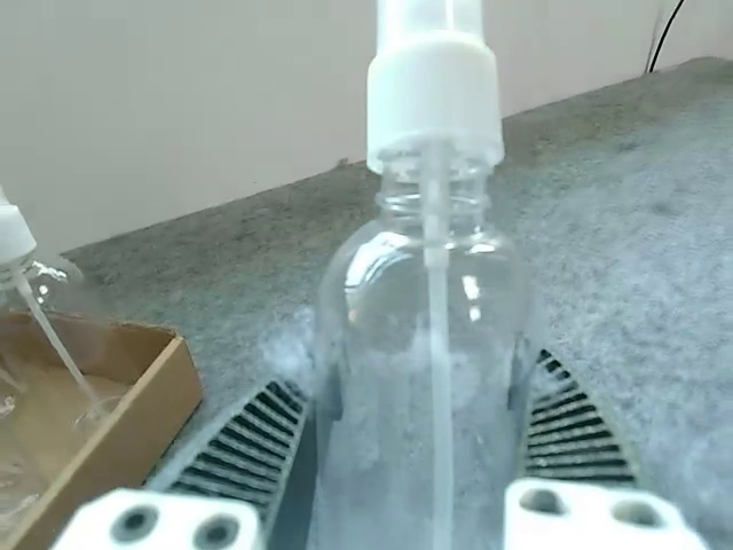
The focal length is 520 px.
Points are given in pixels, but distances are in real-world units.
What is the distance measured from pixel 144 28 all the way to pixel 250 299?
0.208 metres

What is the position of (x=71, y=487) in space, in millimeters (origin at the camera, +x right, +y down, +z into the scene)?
(-108, 77, 189)

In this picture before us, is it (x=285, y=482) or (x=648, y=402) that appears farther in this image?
(x=648, y=402)

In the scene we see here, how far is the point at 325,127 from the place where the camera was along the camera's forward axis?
18.08 inches

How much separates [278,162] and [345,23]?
12.5cm

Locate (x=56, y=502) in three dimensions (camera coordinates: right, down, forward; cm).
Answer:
(-11.0, 8.0, 18.3)

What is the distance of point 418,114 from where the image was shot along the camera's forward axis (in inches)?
3.38

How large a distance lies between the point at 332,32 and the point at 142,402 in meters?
0.329

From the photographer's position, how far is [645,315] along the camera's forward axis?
284mm

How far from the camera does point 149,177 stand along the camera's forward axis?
0.413m

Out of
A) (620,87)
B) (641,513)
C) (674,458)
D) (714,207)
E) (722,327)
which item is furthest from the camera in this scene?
(620,87)

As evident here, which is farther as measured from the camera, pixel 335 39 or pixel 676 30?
pixel 676 30

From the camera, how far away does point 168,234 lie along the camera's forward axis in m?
0.413

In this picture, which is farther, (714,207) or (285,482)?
(714,207)

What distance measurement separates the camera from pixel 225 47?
1.289ft

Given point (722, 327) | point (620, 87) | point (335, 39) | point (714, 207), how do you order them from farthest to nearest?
point (620, 87) → point (335, 39) → point (714, 207) → point (722, 327)

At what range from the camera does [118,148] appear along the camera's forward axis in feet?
1.293

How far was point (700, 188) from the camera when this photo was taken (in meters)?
0.387

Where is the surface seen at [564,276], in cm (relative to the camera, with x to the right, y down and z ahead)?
(12.2, 0.1, 31.9)

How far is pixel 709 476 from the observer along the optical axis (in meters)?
0.207

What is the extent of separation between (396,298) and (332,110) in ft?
1.303

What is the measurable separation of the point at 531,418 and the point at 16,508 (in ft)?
0.782

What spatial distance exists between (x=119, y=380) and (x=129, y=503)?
230 mm
